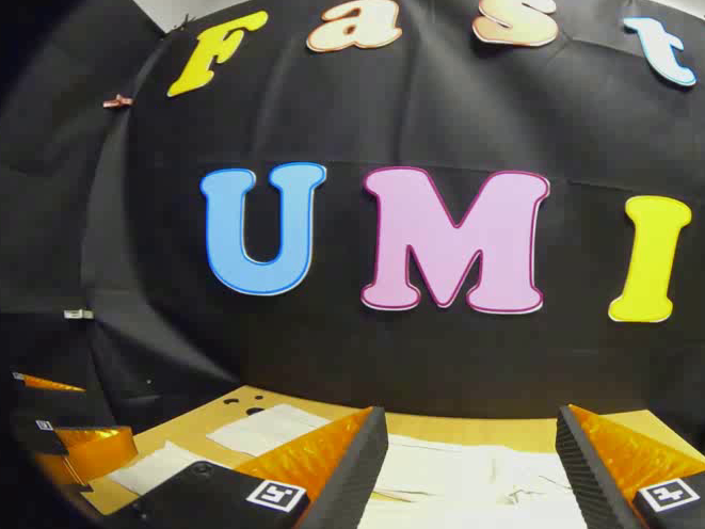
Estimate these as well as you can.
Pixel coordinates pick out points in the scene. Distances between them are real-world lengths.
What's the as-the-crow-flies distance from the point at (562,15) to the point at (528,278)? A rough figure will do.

677mm

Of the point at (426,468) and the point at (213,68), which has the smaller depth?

the point at (426,468)

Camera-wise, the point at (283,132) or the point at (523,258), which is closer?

the point at (523,258)

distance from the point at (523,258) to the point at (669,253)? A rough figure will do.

327mm

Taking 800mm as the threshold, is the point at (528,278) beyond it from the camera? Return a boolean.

false

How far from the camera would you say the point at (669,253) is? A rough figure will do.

455mm

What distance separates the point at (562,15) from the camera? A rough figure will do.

449mm

